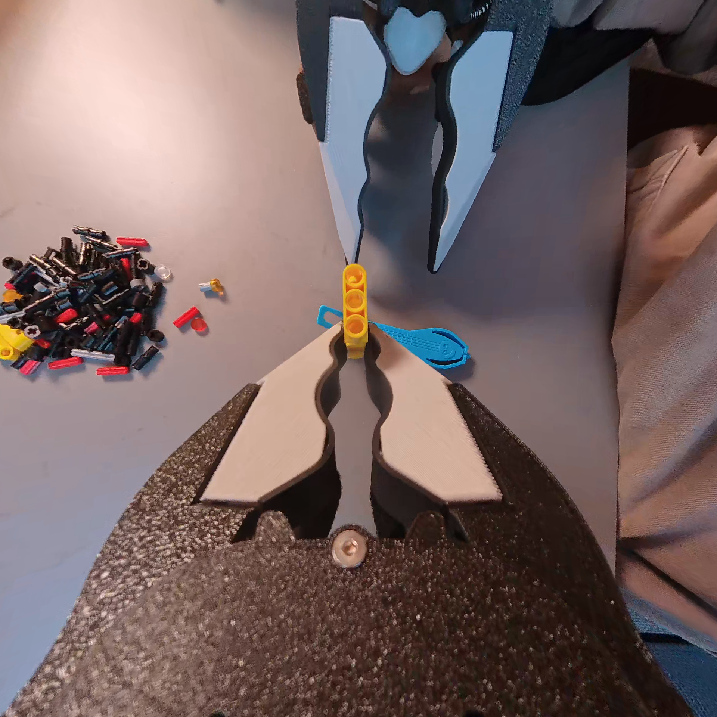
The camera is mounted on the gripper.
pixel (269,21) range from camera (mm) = 211
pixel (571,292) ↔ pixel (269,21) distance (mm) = 285
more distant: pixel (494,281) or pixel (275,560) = pixel (494,281)
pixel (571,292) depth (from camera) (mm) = 213
